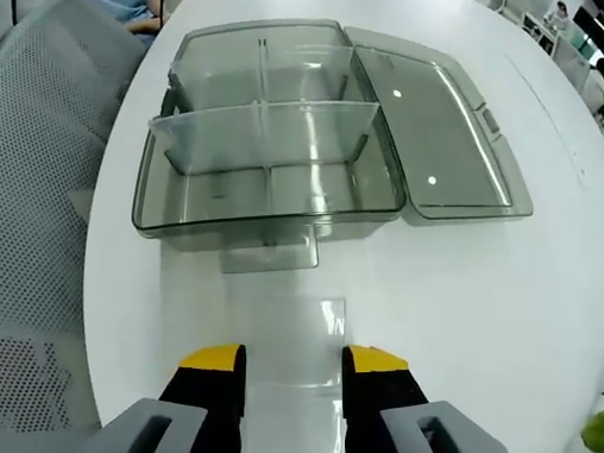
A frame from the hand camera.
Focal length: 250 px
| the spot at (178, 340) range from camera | 11.5 cm |
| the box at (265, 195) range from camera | 14.2 cm |
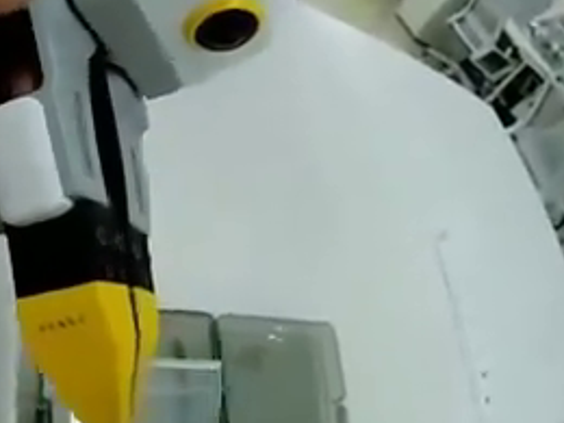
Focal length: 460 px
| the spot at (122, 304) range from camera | 11.2 cm |
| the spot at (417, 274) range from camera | 54.0 cm |
